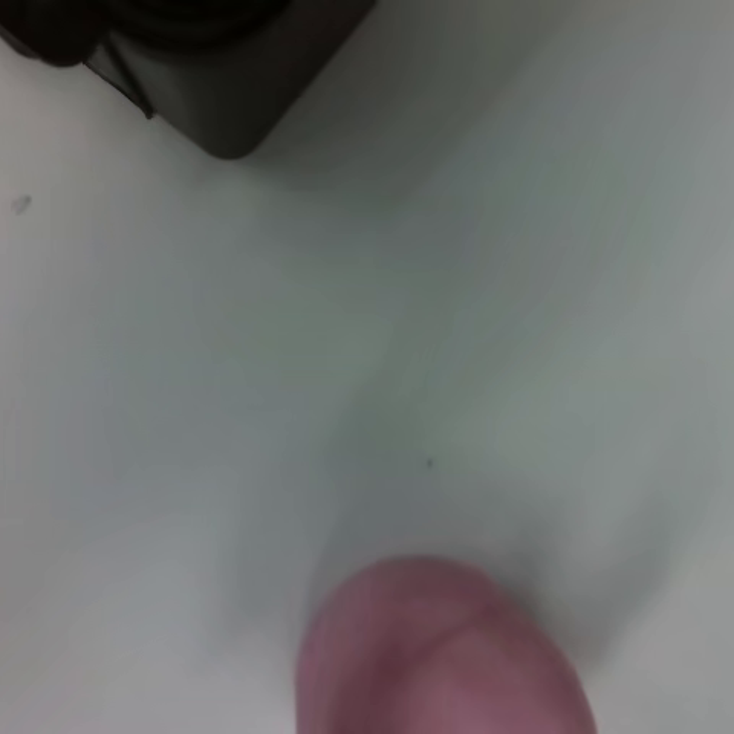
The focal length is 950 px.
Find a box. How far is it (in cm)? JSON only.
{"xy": [204, 63], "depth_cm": 14.7}
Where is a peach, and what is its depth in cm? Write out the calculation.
Location: (447, 650)
Edges: (302, 645), (555, 645)
Size in the image = 555 − 302 = 253 px
Physical size ≈ 6.4 cm
Depth = focal length × physical size ÷ size in the image = 950 × 6.4 ÷ 253 = 24.0 cm
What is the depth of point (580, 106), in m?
0.242
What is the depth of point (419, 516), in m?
0.246
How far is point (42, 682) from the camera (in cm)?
24.6
